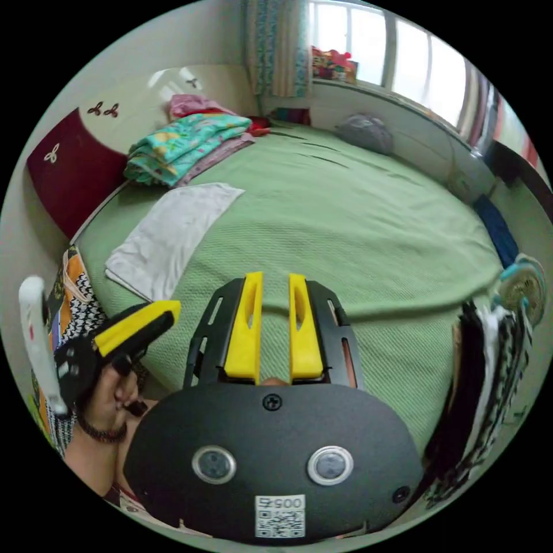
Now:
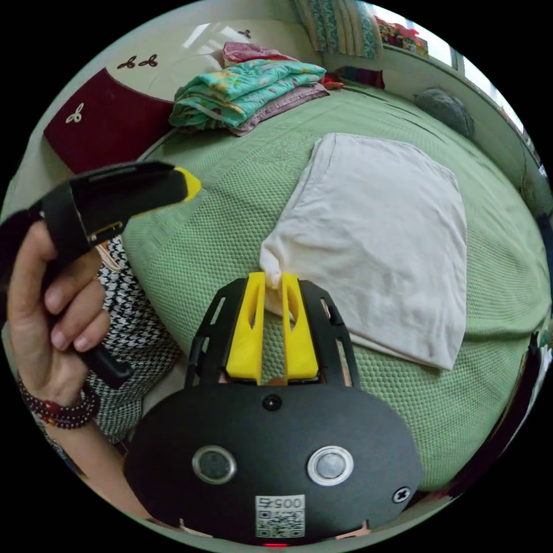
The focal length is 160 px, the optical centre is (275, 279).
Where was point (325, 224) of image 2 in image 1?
[215, 260]
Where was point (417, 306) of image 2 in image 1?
[274, 300]
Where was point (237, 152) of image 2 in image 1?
[171, 209]
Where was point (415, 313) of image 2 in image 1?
[273, 305]
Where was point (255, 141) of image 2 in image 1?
[184, 199]
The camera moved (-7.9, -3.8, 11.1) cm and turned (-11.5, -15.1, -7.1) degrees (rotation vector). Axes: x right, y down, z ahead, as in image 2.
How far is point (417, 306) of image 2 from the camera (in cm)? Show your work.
Same point in image 1: (274, 300)
Lens distortion: too large to triangulate
Estimated depth ≈ 12.0 cm
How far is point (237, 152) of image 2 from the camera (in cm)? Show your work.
Same point in image 1: (171, 209)
Lens distortion: too large to triangulate
Estimated depth ≈ 25.9 cm
